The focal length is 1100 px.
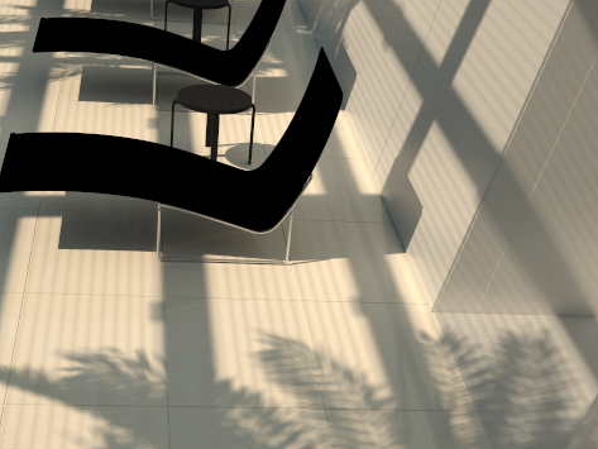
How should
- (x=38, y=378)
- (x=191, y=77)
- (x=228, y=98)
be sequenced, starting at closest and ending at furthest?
1. (x=38, y=378)
2. (x=228, y=98)
3. (x=191, y=77)

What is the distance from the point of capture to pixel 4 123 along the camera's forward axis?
346 inches

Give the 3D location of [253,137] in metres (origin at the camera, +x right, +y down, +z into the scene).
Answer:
(-0.37, -0.69, 9.04)

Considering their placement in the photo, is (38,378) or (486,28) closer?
(38,378)

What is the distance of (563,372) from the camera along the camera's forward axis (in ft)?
20.6

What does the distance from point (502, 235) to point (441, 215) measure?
522 mm

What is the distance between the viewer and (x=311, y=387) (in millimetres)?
5872

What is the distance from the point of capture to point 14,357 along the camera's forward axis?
5.85 meters

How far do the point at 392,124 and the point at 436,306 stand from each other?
2086mm

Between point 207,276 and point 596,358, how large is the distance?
7.86 feet

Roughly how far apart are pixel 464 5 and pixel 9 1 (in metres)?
5.93

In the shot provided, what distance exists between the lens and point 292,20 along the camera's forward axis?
479 inches

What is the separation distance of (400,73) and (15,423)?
14.4 feet

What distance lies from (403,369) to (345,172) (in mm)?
2740

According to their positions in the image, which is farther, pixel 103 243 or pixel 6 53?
pixel 6 53

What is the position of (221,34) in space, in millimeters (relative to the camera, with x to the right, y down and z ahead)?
(-783, -1888, 11460)

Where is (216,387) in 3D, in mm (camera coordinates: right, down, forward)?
(-436, 865, 5782)

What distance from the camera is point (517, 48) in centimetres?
650

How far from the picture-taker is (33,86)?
9583mm

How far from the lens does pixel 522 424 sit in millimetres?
5763

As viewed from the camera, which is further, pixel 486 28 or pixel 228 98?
pixel 228 98

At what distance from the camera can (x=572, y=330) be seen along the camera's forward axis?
22.0 feet

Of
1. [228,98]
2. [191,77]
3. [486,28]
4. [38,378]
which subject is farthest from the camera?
[191,77]
